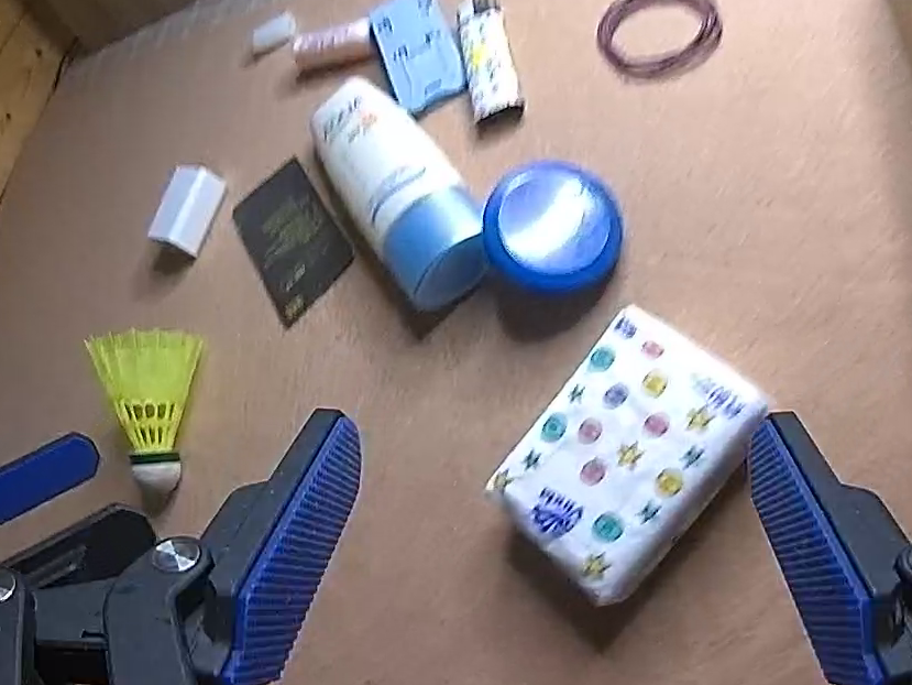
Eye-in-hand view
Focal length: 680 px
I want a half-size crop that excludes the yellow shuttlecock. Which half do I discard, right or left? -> Left.
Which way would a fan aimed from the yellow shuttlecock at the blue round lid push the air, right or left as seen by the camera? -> Right.
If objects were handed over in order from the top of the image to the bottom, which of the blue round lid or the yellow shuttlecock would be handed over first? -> The blue round lid.
